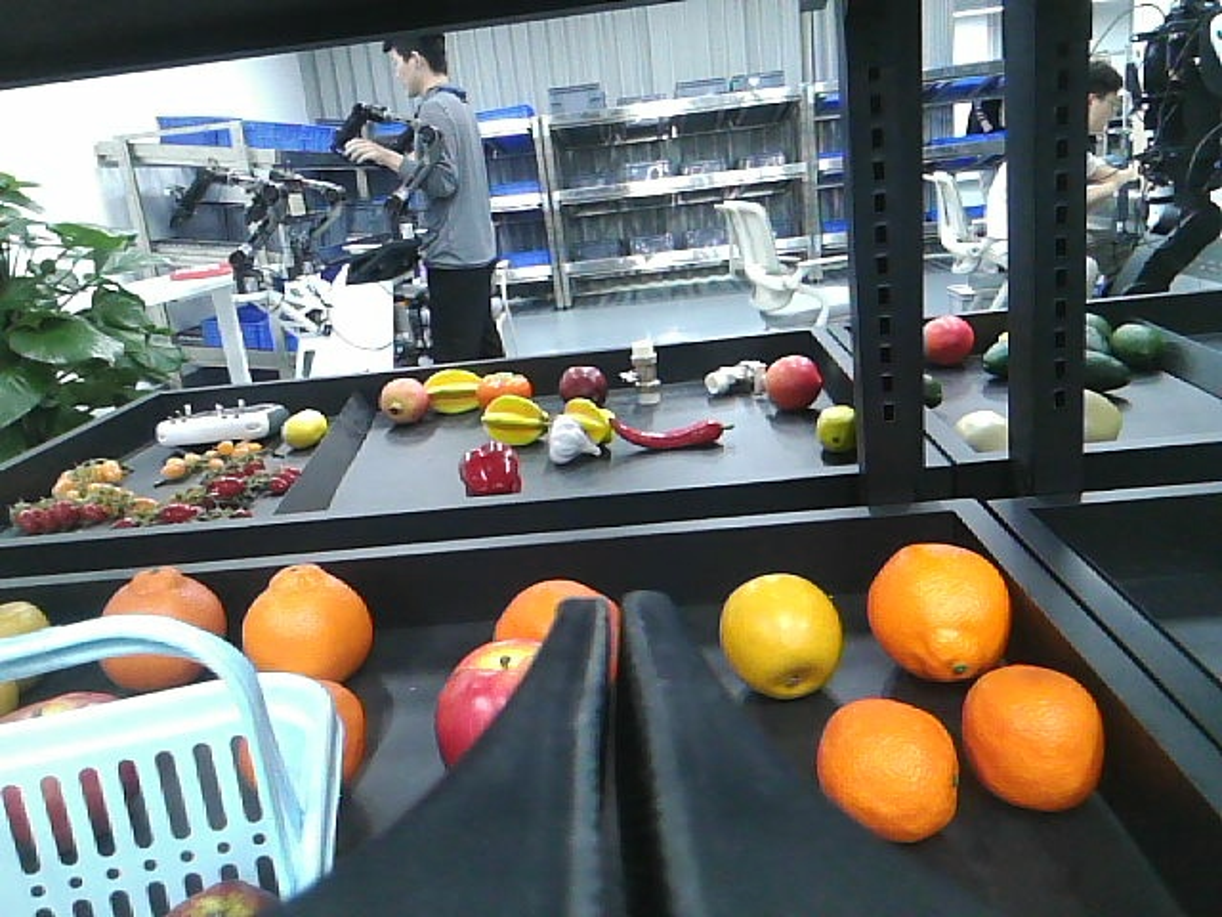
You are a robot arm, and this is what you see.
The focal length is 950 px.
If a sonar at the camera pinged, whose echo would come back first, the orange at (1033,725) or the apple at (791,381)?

the orange

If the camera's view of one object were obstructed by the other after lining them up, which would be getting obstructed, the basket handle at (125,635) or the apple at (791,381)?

the apple

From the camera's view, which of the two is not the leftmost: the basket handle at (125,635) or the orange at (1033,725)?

the orange

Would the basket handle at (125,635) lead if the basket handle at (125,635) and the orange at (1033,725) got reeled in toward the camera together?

yes

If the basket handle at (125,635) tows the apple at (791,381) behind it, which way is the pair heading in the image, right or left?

left

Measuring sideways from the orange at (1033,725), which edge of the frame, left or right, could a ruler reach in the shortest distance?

right

